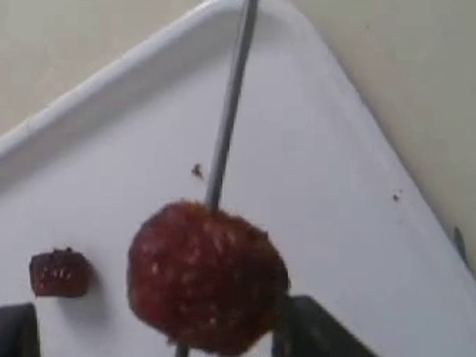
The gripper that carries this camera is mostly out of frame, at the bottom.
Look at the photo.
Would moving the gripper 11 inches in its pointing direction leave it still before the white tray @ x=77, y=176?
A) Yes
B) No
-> B
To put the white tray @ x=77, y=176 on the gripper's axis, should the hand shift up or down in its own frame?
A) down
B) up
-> A
